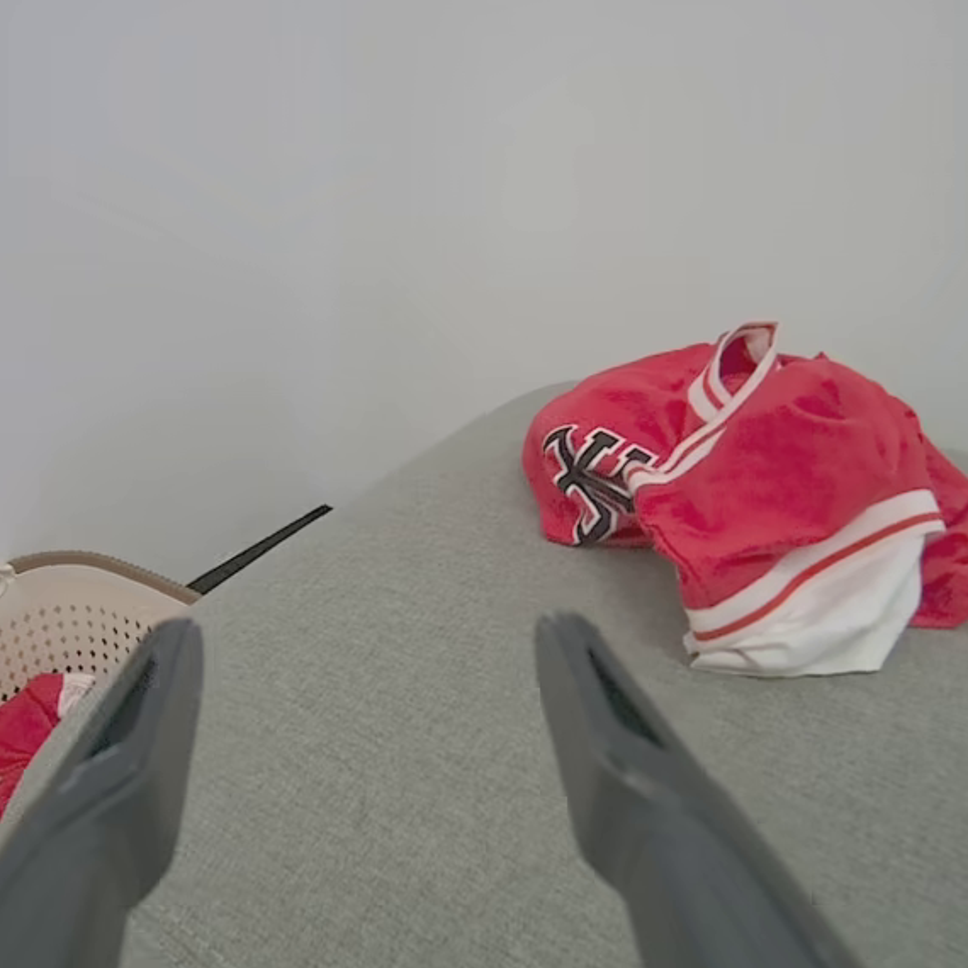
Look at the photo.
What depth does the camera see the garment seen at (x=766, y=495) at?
0.305m
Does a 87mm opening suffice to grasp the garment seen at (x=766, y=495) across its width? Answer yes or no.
no
